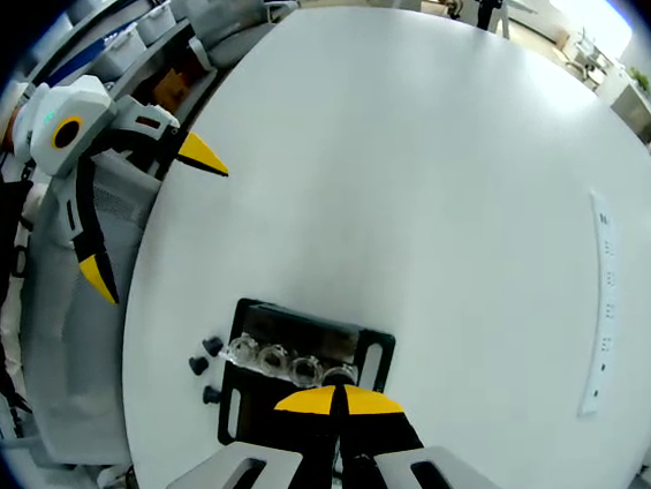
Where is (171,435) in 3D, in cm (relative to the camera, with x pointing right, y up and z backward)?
(-18.8, -21.7, -17.8)

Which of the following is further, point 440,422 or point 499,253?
point 499,253

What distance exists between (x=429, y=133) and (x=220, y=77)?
1.862m

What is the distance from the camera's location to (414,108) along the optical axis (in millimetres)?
244

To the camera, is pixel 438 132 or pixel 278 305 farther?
pixel 438 132

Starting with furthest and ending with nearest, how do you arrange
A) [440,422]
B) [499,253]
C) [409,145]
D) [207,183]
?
[207,183] → [409,145] → [499,253] → [440,422]

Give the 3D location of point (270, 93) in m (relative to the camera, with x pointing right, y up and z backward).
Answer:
(-0.077, 0.210, -0.286)

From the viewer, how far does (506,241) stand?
187mm

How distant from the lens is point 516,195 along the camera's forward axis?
19.7cm

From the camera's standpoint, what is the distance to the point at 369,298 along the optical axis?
19.3 centimetres

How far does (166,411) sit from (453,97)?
0.520 metres

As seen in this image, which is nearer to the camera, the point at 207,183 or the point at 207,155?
the point at 207,155

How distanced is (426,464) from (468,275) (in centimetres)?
17.8

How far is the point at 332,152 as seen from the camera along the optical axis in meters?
0.239

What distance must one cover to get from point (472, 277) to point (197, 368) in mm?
264

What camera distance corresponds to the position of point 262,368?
0.462 ft

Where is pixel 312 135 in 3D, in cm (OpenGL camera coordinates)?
(-1.4, 12.0, -25.0)

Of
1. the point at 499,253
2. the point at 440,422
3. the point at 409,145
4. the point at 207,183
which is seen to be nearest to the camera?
the point at 440,422

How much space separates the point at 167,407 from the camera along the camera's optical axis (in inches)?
7.42

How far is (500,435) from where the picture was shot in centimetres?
13.2

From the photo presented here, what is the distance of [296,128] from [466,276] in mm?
233

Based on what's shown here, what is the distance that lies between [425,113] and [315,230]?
191 millimetres

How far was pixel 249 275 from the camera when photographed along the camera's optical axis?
0.706 feet
